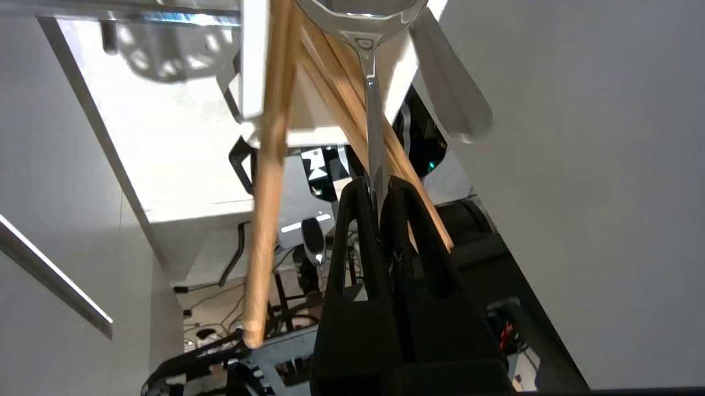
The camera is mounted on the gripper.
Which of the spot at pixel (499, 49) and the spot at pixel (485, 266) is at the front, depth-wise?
Should be the spot at pixel (499, 49).
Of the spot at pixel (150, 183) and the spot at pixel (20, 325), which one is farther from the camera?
The spot at pixel (150, 183) is farther.
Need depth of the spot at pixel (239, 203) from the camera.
Approximately 46.3 in.
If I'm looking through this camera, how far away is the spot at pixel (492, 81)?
Estimated at 7.6 in.
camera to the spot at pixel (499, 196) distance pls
8.1 in, roughly.
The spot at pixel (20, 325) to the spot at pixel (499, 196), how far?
I get 20.1 in.
